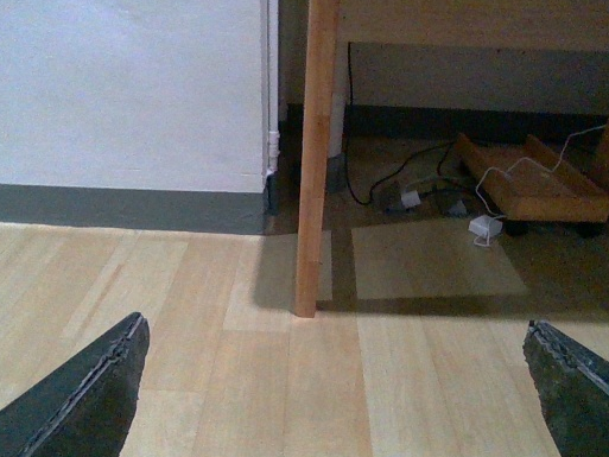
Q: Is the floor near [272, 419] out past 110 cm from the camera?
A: no
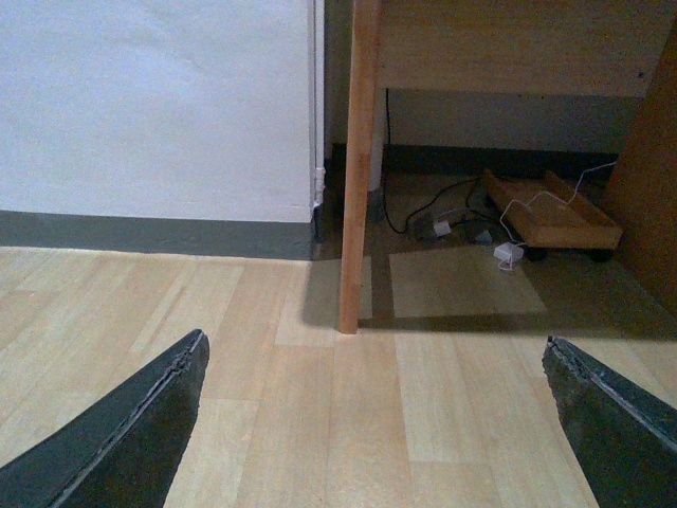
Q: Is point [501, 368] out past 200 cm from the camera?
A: no
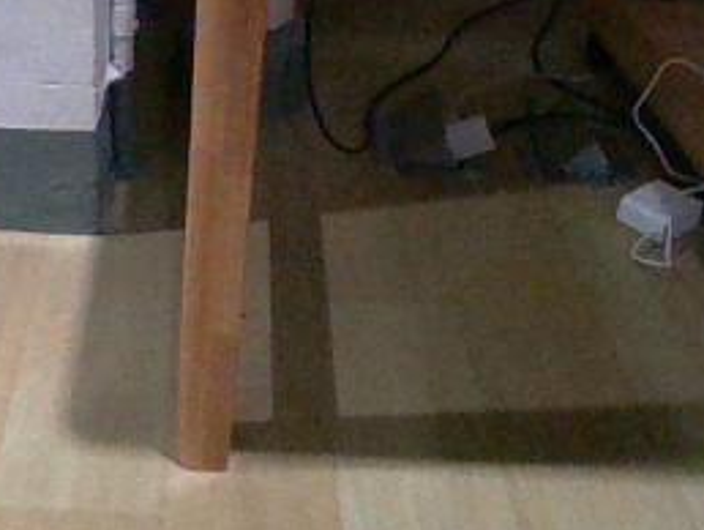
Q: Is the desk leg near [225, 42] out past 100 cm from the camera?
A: no
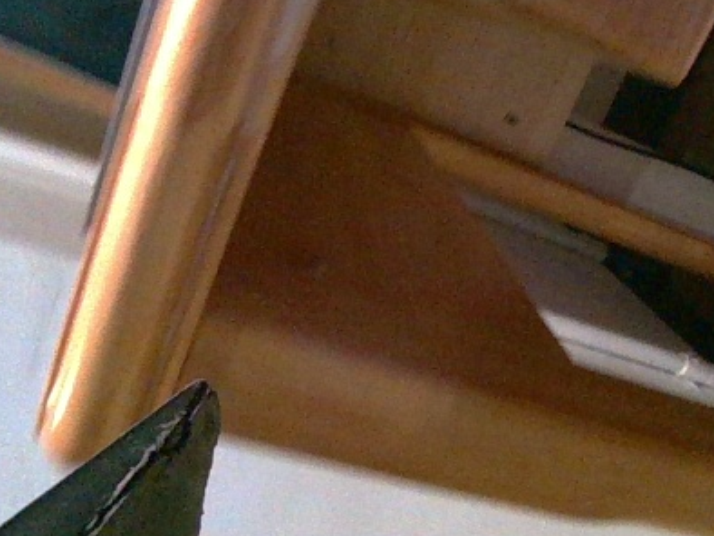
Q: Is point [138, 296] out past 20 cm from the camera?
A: no
